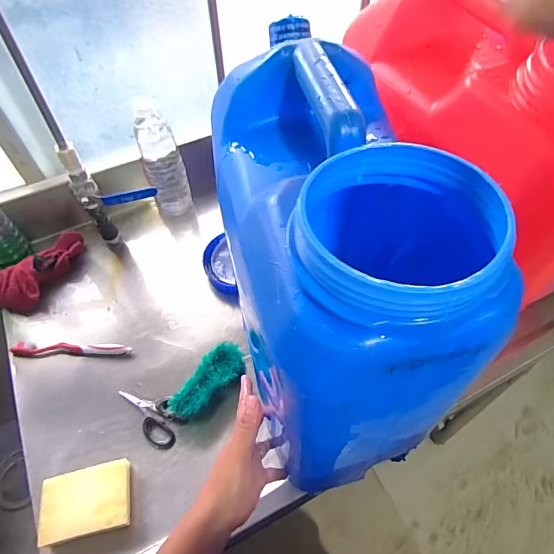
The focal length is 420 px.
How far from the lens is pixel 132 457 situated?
57.2 centimetres

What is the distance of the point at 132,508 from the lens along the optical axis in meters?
0.541

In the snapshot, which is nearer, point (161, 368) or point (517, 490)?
point (161, 368)

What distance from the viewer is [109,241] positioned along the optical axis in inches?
30.09

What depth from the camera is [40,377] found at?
62.8cm

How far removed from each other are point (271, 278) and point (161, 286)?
2.164 feet

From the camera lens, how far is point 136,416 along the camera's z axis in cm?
60.0

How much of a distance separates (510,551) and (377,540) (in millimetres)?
375

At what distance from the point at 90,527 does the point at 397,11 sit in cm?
65.7

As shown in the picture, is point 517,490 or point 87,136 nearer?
point 87,136

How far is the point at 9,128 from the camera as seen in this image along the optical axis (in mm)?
718

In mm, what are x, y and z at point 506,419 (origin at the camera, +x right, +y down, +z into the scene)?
(764, 472, 1363)

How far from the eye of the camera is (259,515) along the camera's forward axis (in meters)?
0.511

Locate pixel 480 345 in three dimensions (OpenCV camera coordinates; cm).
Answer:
(12.1, 4.1, 24.6)

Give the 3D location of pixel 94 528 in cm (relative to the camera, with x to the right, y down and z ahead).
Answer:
(-21.3, 29.6, 49.8)

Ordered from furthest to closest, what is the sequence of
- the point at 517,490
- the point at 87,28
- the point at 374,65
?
the point at 517,490 > the point at 87,28 > the point at 374,65

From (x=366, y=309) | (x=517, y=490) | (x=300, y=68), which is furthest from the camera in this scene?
(x=517, y=490)

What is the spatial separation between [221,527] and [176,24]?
73.1 cm

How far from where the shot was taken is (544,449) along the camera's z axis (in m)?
1.314

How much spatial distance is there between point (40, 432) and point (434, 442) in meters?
1.122

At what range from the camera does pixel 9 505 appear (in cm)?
85.1

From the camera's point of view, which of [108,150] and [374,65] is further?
[108,150]

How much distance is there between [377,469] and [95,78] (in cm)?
121.5
